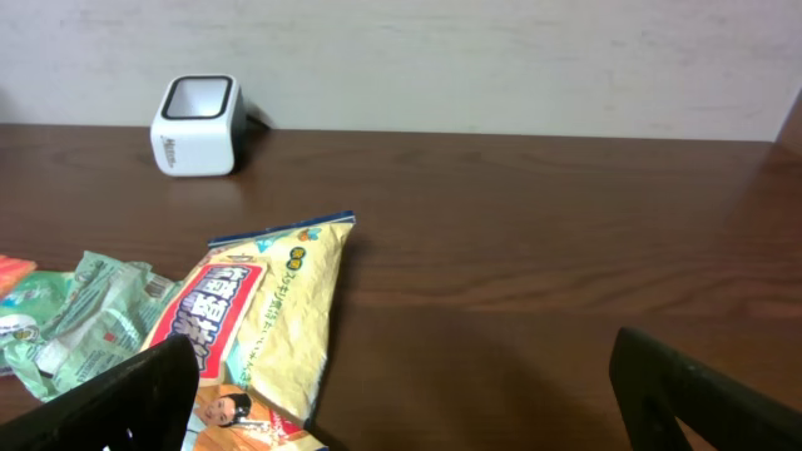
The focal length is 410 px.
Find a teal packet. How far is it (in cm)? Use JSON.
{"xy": [93, 336], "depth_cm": 23.7}
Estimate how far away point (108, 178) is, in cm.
47.1
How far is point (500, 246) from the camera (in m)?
0.37
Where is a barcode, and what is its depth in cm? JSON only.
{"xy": [157, 287], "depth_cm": 29.3}
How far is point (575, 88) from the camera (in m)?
0.55
